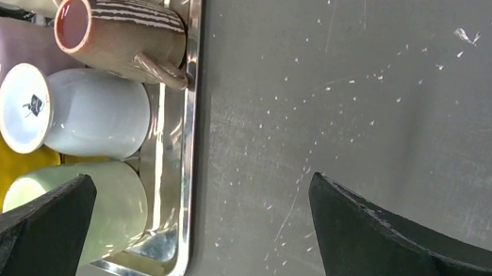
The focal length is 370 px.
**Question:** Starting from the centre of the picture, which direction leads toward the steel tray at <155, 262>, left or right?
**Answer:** left

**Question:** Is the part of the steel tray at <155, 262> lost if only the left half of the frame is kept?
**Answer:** no

